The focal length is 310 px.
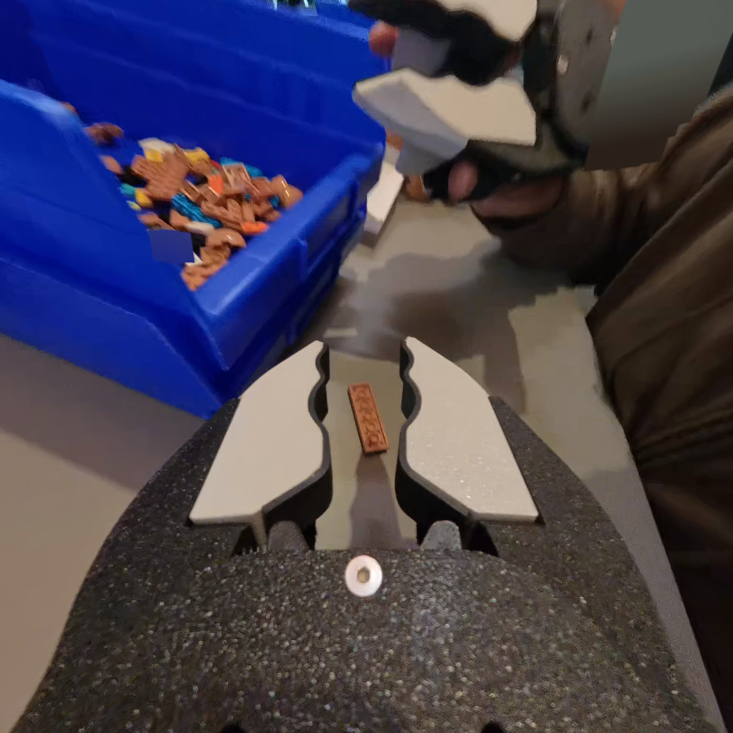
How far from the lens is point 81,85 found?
247 mm

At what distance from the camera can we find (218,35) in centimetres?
20.2

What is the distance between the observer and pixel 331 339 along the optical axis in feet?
0.781

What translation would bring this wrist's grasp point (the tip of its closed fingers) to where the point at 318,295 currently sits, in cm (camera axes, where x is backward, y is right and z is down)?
(-7.1, -3.3, -4.0)

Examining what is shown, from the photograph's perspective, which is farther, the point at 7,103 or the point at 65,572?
the point at 65,572

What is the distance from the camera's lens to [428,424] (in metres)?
0.084

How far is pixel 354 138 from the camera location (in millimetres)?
220

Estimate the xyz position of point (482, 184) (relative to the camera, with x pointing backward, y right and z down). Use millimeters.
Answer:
(-175, 66, -103)

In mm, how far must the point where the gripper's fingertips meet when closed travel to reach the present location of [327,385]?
78

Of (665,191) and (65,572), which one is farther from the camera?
(665,191)

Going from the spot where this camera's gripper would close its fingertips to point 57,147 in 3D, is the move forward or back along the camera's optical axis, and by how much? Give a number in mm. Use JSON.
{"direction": "back", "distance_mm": 86}

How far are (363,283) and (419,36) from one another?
16.2cm

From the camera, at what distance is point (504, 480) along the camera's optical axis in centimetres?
6.9

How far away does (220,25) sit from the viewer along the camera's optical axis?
0.198 metres

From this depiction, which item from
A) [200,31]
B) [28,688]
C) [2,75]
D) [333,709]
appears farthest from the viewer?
[2,75]

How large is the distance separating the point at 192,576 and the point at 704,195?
0.370 metres

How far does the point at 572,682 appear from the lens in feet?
0.129

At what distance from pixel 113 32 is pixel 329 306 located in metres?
0.240

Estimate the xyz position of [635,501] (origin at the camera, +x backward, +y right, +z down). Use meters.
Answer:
(-0.223, 0.195, 0.098)

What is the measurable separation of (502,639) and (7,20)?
43.5 cm

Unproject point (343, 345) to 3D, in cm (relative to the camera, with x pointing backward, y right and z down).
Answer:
(-23.7, -1.8, -1.6)

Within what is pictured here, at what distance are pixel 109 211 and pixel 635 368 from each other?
344 mm

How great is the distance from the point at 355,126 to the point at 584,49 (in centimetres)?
13.2

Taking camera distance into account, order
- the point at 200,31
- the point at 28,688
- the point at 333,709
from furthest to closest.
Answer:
the point at 200,31 → the point at 28,688 → the point at 333,709

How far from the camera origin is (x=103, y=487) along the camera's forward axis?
5.83 inches

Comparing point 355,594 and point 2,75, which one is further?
point 2,75

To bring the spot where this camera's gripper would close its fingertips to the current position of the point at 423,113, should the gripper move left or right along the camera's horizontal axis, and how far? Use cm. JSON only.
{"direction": "right", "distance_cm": 2.6}
